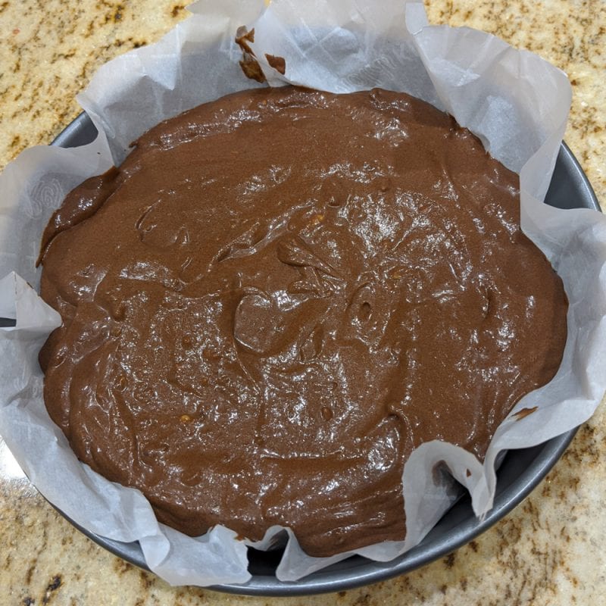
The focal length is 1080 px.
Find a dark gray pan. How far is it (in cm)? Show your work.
Position in the image: (458, 519)
Endpoints: (276, 595), (598, 208)
Apparent span = √((598 - 276)² + (595 - 208)²) = 503 px
Actual span ≈ 18.5 cm
Distance = focal length × actual span / apparent span = 1080 × 18.5 / 503 = 39.7 cm
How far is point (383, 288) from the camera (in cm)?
43.9
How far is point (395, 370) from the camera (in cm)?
42.7
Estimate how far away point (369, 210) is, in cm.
45.5
